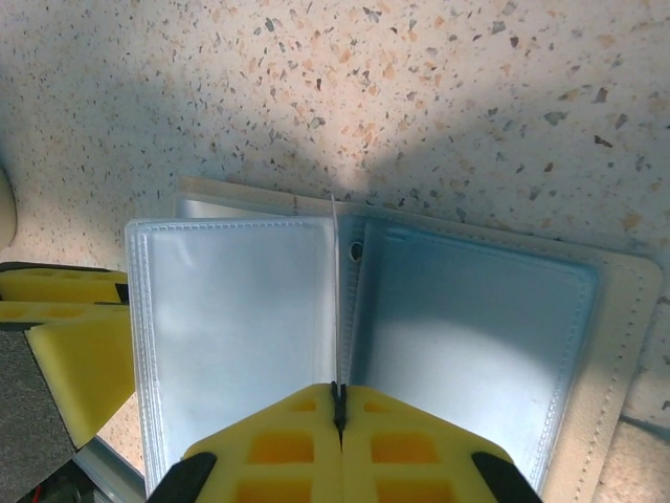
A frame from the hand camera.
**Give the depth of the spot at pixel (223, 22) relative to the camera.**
151 millimetres

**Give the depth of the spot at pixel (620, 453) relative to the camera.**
104 millimetres

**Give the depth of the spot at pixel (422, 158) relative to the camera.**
118 millimetres

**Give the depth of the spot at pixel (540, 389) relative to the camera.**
111 millimetres

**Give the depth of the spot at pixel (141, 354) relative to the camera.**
118 millimetres

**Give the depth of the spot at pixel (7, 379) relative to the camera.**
100 millimetres

